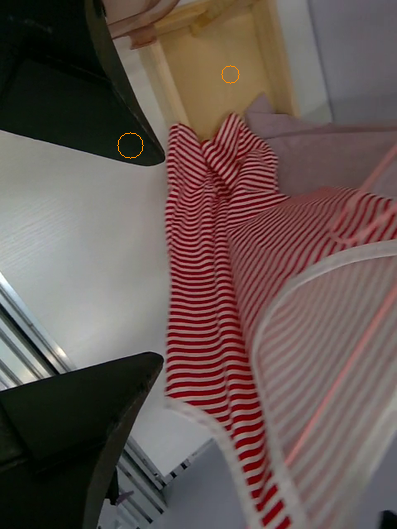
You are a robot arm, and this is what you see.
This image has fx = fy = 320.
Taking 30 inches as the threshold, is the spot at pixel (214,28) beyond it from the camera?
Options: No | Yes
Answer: No
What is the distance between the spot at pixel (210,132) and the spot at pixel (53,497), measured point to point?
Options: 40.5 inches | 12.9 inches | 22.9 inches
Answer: 22.9 inches
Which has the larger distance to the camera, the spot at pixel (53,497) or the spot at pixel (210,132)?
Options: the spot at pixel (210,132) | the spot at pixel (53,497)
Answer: the spot at pixel (210,132)
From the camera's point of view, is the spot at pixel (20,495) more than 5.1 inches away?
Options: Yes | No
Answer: No
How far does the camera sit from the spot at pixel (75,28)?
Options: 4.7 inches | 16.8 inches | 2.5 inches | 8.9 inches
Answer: 2.5 inches
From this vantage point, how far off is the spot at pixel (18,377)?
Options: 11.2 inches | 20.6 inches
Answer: 20.6 inches
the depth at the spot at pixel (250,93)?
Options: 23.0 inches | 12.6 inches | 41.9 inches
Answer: 23.0 inches
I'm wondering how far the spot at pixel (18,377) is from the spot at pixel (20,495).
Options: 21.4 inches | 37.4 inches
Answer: 21.4 inches
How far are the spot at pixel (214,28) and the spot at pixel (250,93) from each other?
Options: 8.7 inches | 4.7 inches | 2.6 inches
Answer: 4.7 inches
